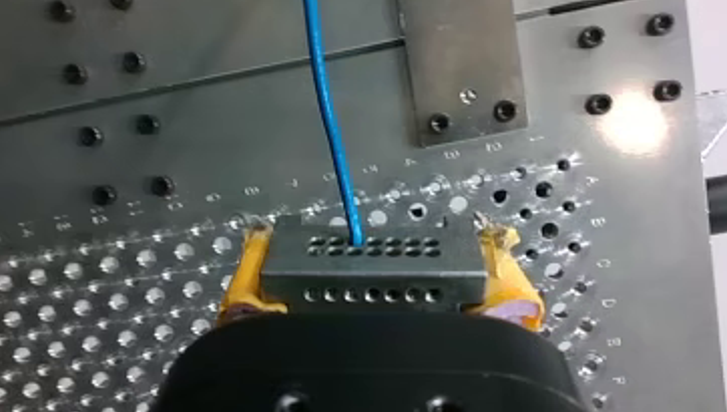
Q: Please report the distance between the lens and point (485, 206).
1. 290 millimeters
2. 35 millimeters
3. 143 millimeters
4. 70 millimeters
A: 1. 290 millimeters
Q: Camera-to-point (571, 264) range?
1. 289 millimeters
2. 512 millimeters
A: 1. 289 millimeters
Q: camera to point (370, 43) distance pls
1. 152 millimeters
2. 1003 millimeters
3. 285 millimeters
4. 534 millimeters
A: 3. 285 millimeters
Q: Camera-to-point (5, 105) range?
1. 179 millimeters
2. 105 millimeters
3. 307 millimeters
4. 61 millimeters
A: 3. 307 millimeters
